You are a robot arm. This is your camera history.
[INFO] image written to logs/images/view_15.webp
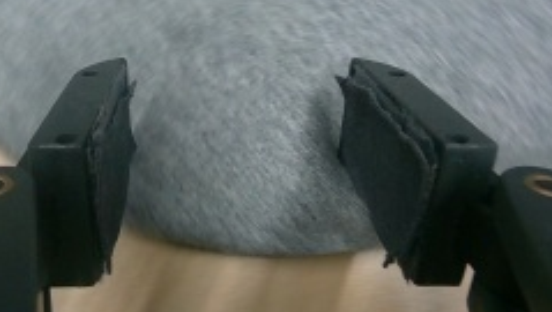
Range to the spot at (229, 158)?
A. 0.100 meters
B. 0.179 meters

A.

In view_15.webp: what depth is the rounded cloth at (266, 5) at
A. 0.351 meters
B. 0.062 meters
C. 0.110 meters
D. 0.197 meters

C.

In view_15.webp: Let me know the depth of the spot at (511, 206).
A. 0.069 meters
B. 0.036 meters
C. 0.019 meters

A.

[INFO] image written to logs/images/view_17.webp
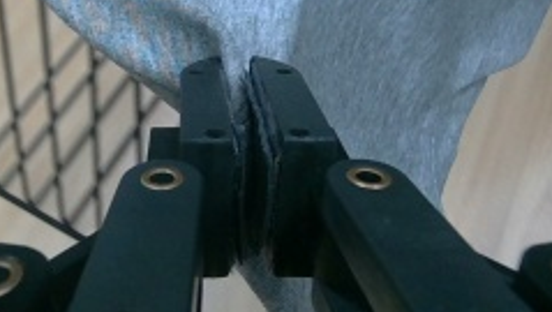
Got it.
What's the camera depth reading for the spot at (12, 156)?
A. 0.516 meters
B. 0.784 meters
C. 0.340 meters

C.

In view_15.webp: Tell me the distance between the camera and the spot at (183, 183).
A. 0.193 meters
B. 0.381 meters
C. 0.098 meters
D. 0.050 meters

C.

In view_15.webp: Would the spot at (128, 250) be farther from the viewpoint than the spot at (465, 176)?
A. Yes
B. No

A.

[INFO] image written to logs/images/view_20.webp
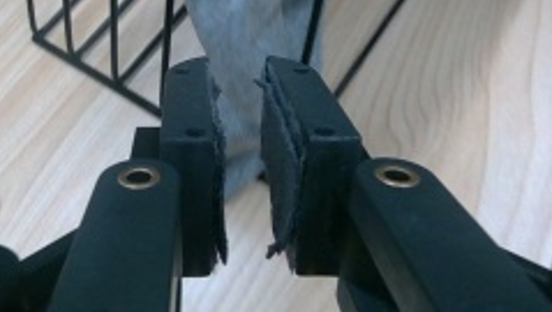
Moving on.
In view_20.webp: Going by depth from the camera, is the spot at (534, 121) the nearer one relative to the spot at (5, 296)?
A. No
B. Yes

A.

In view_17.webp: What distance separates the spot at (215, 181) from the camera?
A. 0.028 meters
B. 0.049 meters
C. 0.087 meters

C.

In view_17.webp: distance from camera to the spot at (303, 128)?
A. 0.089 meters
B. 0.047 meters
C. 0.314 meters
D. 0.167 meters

A.

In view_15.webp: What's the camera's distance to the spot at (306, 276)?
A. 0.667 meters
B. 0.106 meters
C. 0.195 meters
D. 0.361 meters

B.

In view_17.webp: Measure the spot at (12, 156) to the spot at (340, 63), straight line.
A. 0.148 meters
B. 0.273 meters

B.

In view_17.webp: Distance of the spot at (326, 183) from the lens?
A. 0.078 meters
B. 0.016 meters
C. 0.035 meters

A.

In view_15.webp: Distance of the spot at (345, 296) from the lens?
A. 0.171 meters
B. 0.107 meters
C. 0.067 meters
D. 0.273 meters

B.

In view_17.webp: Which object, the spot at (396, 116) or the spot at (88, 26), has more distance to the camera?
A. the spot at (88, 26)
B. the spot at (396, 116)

B.

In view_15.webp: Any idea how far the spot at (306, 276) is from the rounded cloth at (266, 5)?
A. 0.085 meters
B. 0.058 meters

B.

